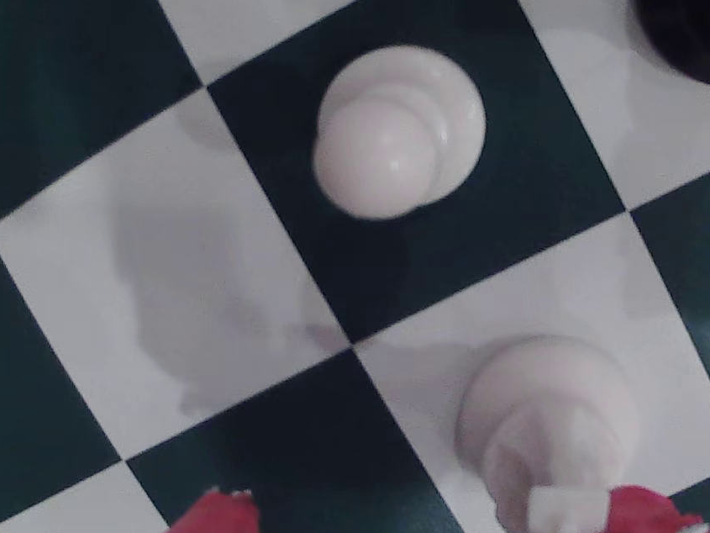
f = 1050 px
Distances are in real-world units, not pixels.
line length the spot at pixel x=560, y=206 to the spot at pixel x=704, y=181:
17 millimeters
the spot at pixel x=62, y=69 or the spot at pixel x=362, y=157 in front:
The spot at pixel x=362, y=157
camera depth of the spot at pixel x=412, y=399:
129 millimeters
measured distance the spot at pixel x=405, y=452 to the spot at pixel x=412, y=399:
7 millimeters
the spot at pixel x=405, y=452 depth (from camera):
131 millimeters
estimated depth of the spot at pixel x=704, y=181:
116 millimeters
